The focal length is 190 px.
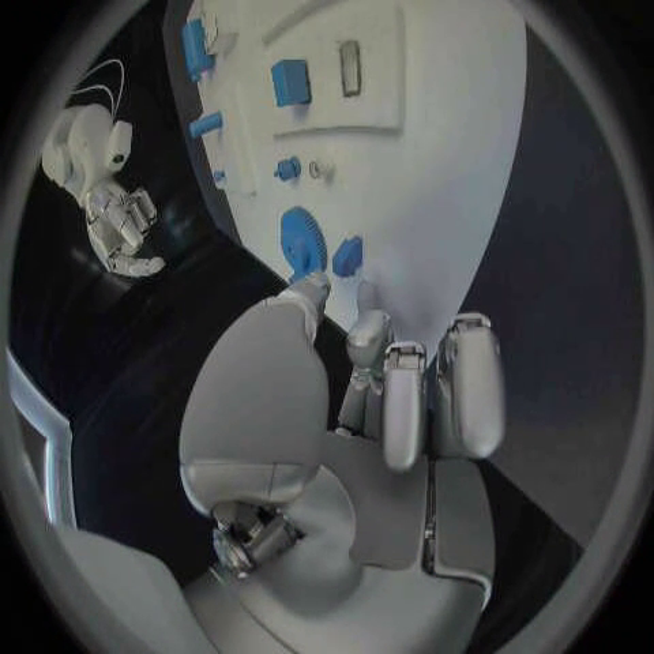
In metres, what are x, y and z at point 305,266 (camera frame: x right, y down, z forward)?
(-0.028, -0.055, 0.208)

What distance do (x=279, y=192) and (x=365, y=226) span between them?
0.116 meters

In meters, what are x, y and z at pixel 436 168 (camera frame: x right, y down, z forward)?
(0.058, -0.069, 0.078)

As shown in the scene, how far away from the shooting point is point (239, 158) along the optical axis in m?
0.196

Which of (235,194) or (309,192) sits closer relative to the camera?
(309,192)

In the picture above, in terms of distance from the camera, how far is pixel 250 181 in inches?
8.29

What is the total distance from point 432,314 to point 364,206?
0.286ft

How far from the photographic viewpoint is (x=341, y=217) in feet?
0.498

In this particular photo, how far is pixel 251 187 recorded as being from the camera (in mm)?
217

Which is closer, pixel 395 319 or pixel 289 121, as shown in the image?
pixel 289 121

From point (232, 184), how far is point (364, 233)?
0.826 ft

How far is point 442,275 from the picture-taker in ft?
0.375

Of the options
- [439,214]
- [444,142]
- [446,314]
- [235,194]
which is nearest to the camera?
[444,142]

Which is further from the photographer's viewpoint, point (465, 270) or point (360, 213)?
point (360, 213)

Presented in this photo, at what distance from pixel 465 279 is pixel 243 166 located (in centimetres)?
26.8

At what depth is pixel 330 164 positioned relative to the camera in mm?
125

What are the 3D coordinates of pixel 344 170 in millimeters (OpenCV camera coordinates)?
(10, -94, 122)

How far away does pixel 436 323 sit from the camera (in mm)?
140

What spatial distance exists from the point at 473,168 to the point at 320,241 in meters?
0.144

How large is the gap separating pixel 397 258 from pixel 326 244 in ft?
0.267

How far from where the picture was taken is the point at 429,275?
12.2cm

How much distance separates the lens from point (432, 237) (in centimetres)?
10.4

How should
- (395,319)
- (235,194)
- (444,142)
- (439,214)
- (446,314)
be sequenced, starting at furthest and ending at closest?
1. (235,194)
2. (395,319)
3. (446,314)
4. (439,214)
5. (444,142)
